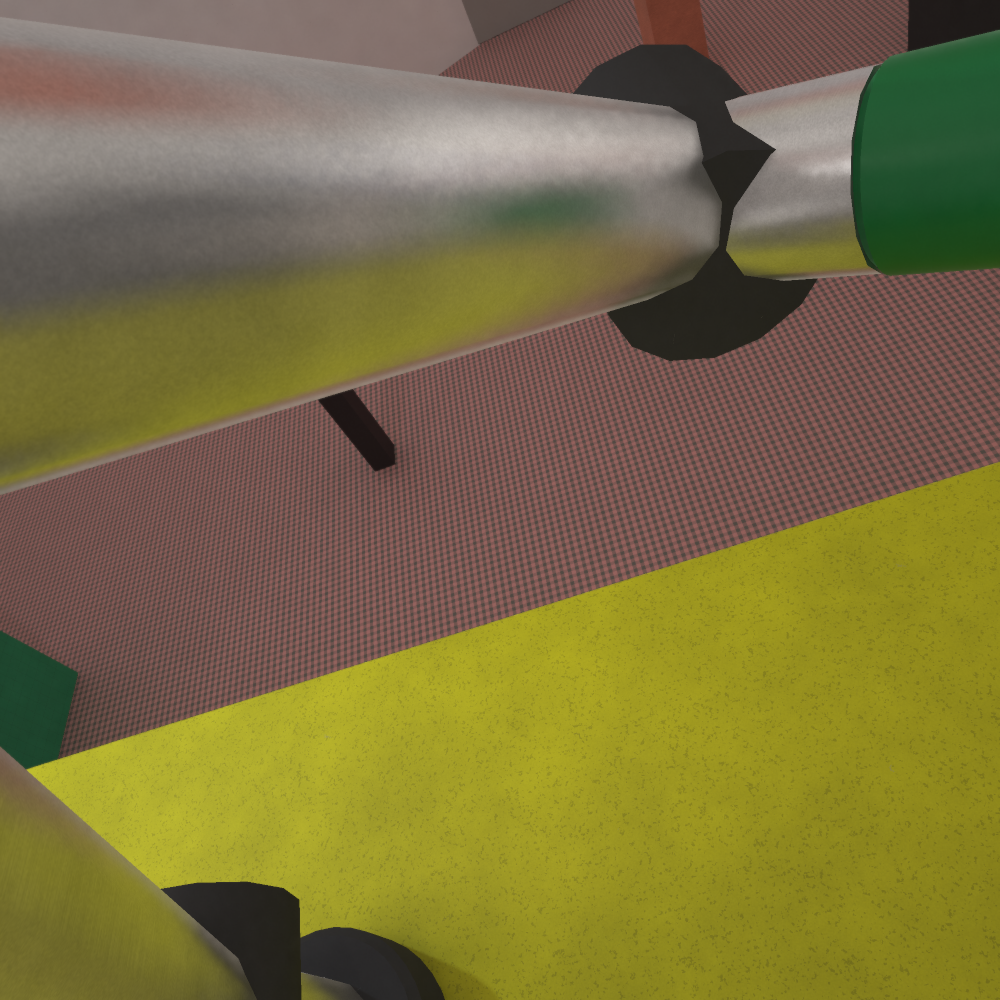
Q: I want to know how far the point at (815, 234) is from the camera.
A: about 0.235m
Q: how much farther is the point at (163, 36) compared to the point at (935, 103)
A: about 2.092m
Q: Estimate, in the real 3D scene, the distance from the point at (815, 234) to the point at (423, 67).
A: about 2.889m
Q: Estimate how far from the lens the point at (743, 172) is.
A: about 0.236m
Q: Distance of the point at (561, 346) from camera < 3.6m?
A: yes
